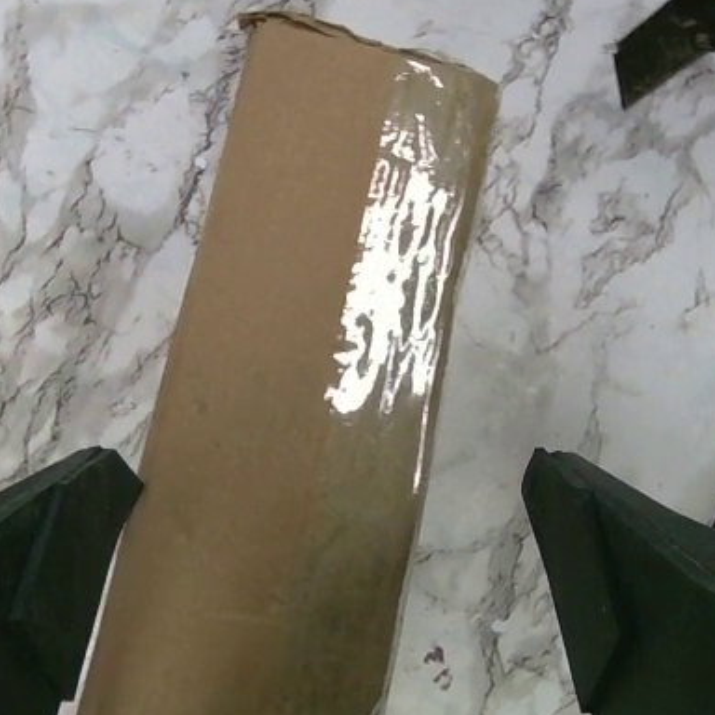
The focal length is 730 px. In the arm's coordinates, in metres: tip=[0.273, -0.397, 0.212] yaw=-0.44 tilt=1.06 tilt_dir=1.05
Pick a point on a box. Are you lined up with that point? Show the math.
Box: at (235, 684)
Spot straight below the gripper: (323, 469)
Error right in the picture ≈ -0.018 m
Error up in the picture ≈ -0.043 m
Picture right, in the arm's axes = (cos(yaw), sin(yaw)) = (cos(-0.44), sin(-0.44)) = (0.905, -0.426)
Picture up, in the arm's axes = (-sin(yaw), cos(yaw)) = (0.426, 0.905)
Move = error right · picture right + error up · picture up = -0.018 · (0.905, -0.426) + (-0.043) · (0.426, 0.905) = (-0.035, -0.031) m
New position = tip + move = (0.273, -0.397) + (-0.035, -0.031) = (0.238, -0.428) m
Length of the move = √((-0.035)² + (-0.031)²) = 0.047 m
Lined up (within 0.02 m)? 0.047 ≥ 0.02, so no
